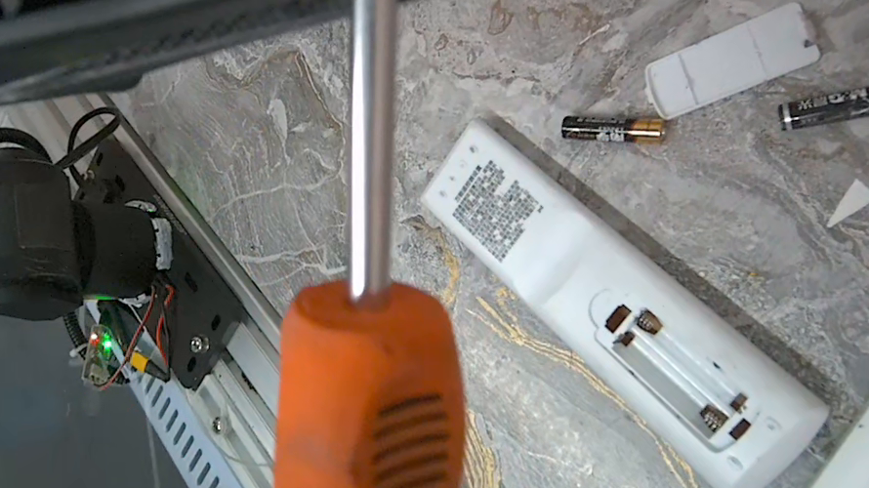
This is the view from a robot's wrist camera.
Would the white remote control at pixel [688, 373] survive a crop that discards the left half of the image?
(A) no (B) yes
B
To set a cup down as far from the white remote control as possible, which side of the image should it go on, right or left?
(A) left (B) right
A
